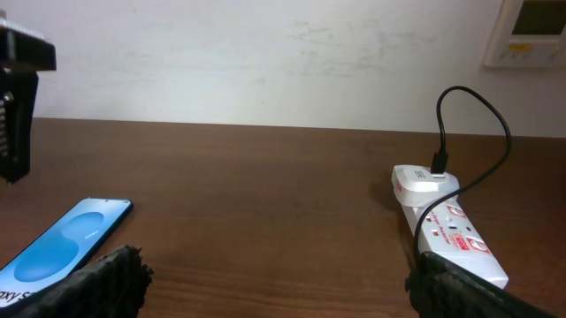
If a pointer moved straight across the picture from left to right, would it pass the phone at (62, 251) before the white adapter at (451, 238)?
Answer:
yes
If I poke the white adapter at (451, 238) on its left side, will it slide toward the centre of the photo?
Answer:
no
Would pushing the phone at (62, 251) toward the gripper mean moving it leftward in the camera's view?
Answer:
no
